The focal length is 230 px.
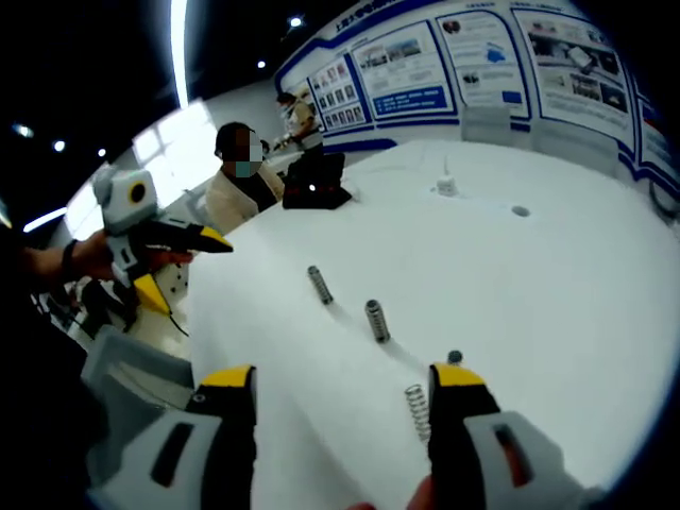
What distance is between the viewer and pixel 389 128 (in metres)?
2.34

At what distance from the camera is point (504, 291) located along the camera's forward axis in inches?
8.37

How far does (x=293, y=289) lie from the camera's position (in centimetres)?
33.7

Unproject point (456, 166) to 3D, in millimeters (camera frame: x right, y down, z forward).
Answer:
(338, -291, 565)

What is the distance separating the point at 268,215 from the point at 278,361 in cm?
53.7

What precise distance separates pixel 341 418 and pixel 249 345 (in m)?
0.16

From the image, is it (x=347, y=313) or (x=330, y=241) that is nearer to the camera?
(x=347, y=313)

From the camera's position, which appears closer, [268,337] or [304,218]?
[268,337]

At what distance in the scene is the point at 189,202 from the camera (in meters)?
1.02

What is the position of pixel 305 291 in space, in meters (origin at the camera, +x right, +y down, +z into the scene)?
(-0.057, 0.042, 0.325)

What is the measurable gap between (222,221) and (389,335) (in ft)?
2.95

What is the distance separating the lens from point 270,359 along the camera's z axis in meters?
0.24

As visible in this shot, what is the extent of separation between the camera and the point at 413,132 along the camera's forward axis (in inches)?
83.44

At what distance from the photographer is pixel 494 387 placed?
14.1 centimetres

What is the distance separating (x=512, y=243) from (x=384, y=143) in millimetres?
2781

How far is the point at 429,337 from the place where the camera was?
207 mm

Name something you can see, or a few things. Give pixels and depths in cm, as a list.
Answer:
- seated person (239, 175): 82.6 cm
- loose spring (417, 408): 15.4 cm

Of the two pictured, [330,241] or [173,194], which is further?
[173,194]
